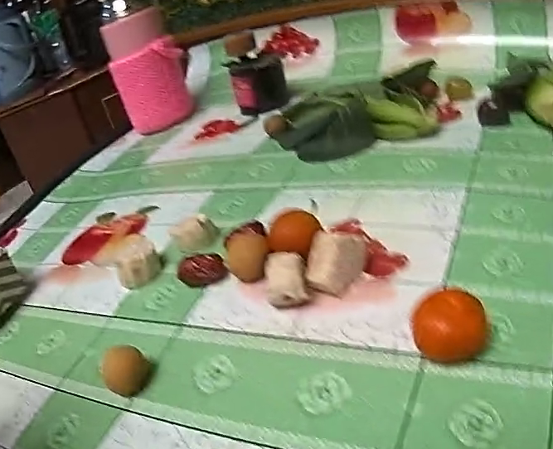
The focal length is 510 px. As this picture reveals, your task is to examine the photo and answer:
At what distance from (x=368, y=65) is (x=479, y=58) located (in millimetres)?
129

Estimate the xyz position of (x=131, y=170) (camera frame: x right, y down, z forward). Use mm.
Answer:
(-151, -61, 519)

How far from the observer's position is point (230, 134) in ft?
1.69

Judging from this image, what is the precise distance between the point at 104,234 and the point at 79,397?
18.1 centimetres

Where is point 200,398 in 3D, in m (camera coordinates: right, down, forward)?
(-0.037, 0.079, 0.227)

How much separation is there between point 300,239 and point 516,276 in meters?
0.12

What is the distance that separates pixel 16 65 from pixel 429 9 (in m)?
1.43

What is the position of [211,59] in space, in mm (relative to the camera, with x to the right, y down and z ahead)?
(-99, -242, 714)

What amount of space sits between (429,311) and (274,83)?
0.38 metres

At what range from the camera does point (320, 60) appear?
625 millimetres

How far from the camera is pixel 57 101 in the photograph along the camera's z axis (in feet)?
4.90

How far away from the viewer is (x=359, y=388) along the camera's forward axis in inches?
8.15

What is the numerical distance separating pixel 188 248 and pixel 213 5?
1252 millimetres

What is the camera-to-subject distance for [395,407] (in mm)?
193

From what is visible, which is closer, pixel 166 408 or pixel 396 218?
pixel 166 408

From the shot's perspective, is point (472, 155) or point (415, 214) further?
point (472, 155)

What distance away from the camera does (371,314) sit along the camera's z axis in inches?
9.55

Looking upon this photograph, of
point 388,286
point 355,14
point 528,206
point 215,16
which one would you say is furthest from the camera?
point 215,16

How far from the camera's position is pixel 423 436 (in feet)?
0.58

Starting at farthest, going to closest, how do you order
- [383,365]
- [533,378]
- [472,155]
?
[472,155] > [383,365] > [533,378]

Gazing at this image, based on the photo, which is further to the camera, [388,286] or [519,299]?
[388,286]

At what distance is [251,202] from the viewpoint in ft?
1.23

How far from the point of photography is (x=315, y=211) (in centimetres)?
33.9
